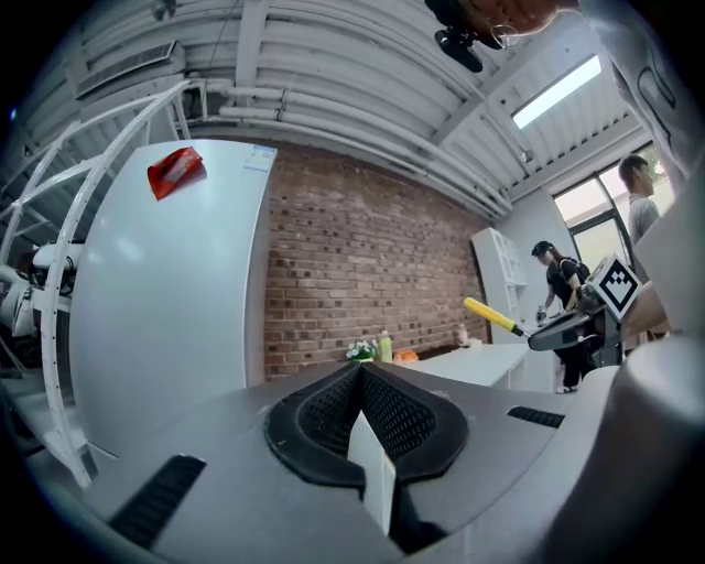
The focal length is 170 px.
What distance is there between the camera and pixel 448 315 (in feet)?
4.385

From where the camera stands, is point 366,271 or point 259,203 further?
point 366,271

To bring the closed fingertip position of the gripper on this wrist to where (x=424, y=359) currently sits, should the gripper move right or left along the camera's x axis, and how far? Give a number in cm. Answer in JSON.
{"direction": "right", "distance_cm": 43.9}

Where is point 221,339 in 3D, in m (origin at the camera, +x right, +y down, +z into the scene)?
(-0.244, 0.107, 0.245)

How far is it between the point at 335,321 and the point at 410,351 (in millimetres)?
520

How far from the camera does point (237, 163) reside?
1.077ft

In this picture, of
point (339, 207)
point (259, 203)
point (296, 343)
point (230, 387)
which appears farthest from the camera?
point (339, 207)

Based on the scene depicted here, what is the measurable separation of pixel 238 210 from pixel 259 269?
0.692ft

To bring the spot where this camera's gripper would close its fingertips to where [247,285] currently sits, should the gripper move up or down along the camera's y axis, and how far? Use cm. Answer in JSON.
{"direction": "up", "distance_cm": 4.4}

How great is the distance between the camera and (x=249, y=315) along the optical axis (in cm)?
31.5

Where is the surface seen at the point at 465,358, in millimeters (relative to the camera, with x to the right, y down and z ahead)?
(670, 479, 864)

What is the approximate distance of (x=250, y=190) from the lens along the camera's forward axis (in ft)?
1.095

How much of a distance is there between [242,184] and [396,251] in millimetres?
1111

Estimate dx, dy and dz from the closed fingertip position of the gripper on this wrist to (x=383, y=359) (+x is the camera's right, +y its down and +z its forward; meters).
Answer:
(0.154, 0.413, 0.813)

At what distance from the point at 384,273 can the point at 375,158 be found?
1.249 metres

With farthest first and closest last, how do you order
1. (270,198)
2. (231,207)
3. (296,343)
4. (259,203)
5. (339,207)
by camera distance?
(339,207) → (270,198) → (296,343) → (259,203) → (231,207)

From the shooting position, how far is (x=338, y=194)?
1198 mm

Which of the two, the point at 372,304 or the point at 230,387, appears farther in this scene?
the point at 372,304

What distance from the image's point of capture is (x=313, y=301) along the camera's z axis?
3.054 feet

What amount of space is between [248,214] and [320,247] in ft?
2.335

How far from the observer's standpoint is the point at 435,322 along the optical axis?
1.257 m

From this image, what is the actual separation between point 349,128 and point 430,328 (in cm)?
174.3

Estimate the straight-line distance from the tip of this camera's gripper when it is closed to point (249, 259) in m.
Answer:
0.314

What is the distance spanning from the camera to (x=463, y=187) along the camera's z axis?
1.703 meters

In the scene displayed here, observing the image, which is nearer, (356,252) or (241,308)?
(241,308)

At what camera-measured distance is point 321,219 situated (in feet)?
3.547

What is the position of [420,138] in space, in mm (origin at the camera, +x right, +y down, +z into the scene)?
(566, -1271, 1158)
